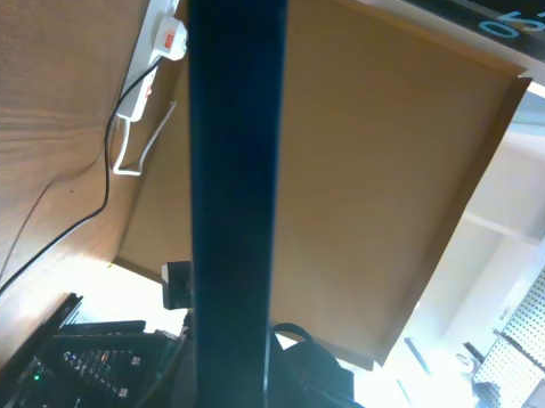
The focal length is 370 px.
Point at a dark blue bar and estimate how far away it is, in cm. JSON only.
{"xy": [236, 26], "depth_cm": 5.0}
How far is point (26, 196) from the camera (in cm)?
35.4
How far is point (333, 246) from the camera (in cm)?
95.2
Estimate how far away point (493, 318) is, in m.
2.228
